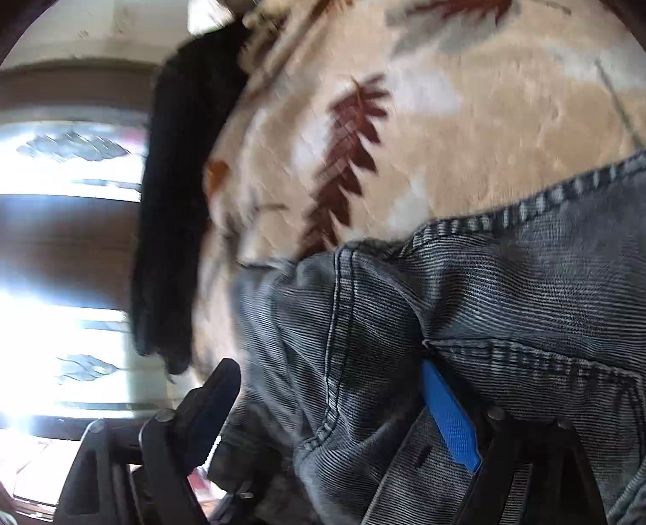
Question: the surface at (363, 166) vs the pants at (473, 312), which is further away
Answer: The surface at (363, 166)

Question: Tell me the distance from the viewpoint to the surface at (275, 222).
Answer: 20.8 cm

Question: Tell me the distance from the camera to the surface at (226, 279).
Answer: 28.7 cm

